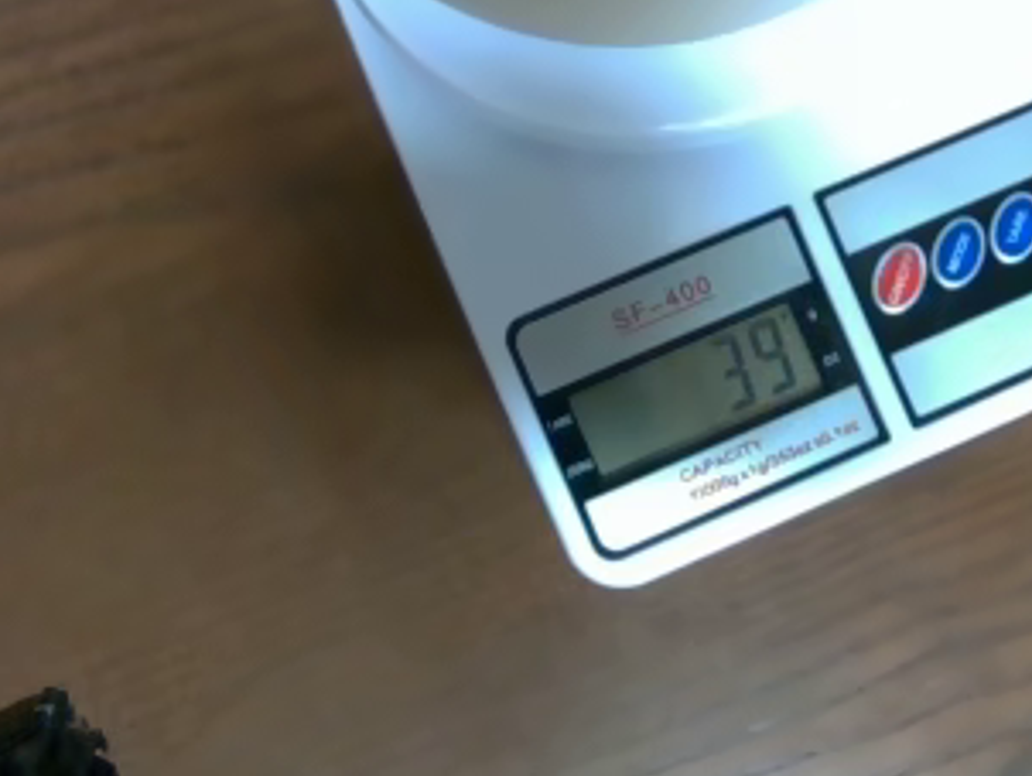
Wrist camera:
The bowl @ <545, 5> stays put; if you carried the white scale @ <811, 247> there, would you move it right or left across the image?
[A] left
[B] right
[A]
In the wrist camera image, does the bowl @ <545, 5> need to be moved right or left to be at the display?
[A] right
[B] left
[A]
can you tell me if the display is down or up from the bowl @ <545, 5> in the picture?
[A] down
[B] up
[A]
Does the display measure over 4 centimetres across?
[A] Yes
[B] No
[B]
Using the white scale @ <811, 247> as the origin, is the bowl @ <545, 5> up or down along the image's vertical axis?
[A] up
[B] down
[A]
